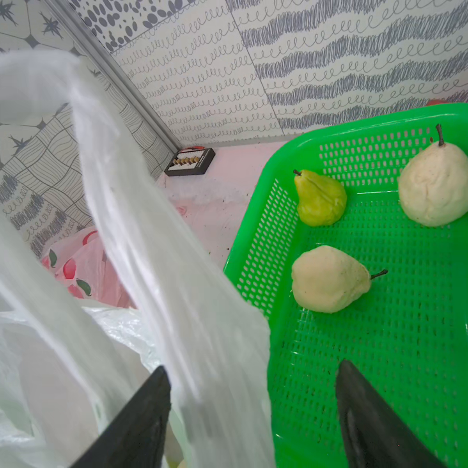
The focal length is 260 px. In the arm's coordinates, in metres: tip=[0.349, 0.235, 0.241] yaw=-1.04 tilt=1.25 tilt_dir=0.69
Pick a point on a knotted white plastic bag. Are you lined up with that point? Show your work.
Knotted white plastic bag: pixel (224, 377)
Spot straight below the gripper: (267, 388)
Offset right in the image ≈ -0.012 m
Offset up in the image ≈ 0.001 m
Image right, in the arm's axes = (cos(yaw), sin(yaw)) = (cos(-1.04), sin(-1.04)) = (0.506, -0.862)
Image up, in the arm's axes = (-sin(yaw), cos(yaw)) = (0.862, 0.506)
Move = offset right · image right + offset up · image up = -0.012 · (0.506, -0.862) + 0.001 · (0.862, 0.506) = (-0.005, 0.011) m
New position = tip + move = (0.349, 0.235) + (-0.005, 0.011) = (0.344, 0.246) m
Length of the move = √((-0.005)² + 0.011²) = 0.012 m
Lined up (within 0.02 m)? 0.012 < 0.02, so yes
